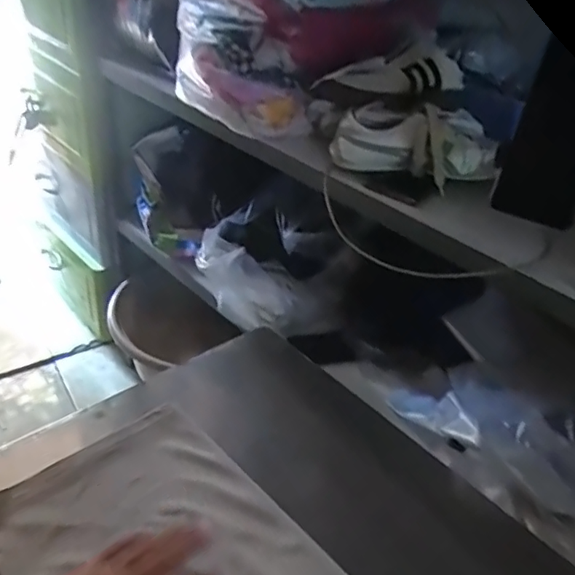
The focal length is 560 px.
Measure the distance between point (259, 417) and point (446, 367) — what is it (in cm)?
32.6

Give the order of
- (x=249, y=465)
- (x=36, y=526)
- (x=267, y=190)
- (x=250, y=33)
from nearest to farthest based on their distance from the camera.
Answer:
(x=36, y=526) < (x=250, y=33) < (x=249, y=465) < (x=267, y=190)

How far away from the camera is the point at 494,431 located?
0.725 metres

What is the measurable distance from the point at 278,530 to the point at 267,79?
624mm

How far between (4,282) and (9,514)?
68.11 inches

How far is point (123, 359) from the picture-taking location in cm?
170.8

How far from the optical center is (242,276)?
40.71 inches

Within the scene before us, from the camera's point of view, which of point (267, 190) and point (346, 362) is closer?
point (346, 362)

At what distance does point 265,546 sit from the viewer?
60.3cm

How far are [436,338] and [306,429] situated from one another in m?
0.276

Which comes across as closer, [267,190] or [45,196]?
[267,190]

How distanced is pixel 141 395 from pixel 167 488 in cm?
17.7

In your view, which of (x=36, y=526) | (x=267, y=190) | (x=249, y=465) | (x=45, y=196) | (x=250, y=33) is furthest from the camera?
(x=45, y=196)

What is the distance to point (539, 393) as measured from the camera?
76.9cm

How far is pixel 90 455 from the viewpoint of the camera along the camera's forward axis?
2.267ft

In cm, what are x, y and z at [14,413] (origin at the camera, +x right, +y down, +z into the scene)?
(-72.9, 33.8, 149.3)

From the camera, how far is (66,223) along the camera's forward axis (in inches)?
79.39

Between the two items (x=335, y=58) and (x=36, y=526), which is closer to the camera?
(x=36, y=526)

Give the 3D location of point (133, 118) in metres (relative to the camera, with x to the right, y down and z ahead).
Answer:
(-0.334, -0.368, 1.213)

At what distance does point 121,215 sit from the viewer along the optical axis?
1490mm

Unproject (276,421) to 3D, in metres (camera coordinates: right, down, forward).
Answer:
(-0.018, 0.233, 0.968)

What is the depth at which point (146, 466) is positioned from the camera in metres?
0.679

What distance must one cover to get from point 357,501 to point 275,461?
0.537 feet
